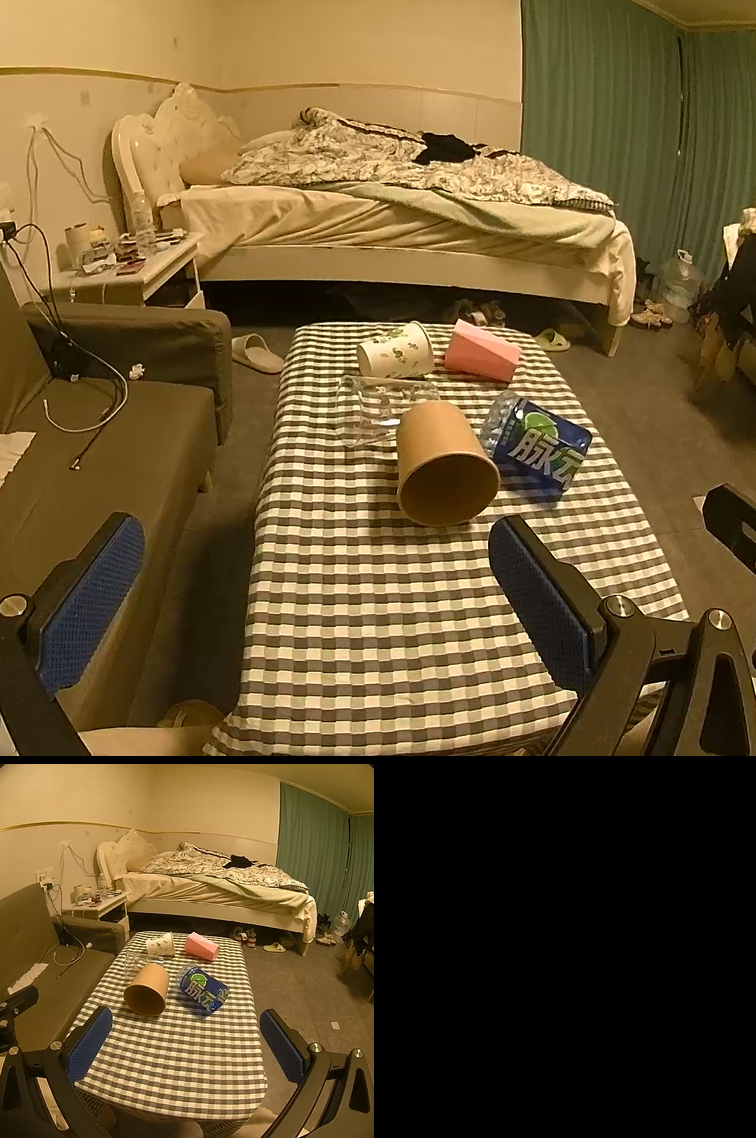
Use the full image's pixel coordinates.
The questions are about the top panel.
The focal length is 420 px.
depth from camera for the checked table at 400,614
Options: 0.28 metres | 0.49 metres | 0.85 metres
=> 0.28 metres
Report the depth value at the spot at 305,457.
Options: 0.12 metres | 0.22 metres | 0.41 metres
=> 0.41 metres
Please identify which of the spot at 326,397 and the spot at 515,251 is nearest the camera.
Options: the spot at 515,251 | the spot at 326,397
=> the spot at 326,397
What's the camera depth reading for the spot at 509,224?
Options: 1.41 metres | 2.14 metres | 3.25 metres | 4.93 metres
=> 1.41 metres
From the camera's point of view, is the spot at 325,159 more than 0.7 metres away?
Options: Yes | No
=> Yes
